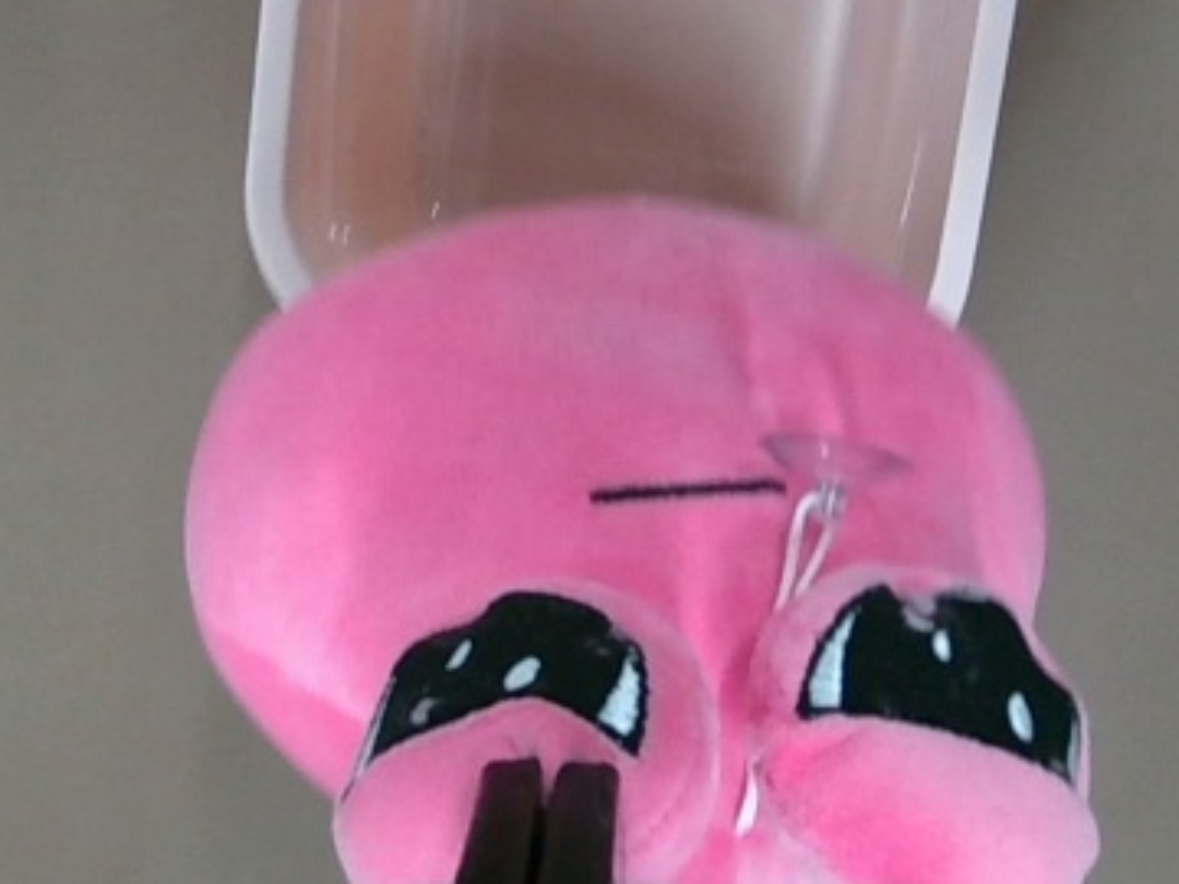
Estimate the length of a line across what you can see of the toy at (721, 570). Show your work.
True size ≈ 14.5 cm
Edge pixels: (189, 535), (1035, 592)
Size in the image = √((1035 − 189)² + (592 − 535)²) = 848 px
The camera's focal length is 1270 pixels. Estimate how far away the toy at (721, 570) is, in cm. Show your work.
Depth = focal length × true size / size in the image = 1270 × 14.5 / 848 = 21.7 cm
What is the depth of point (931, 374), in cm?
21.9
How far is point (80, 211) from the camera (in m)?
0.543
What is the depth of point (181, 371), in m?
0.550
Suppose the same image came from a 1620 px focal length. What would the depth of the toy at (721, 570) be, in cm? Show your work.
Depth = focal length × true size / size in the image = 1620 × 14.5 / 848 = 27.7 cm
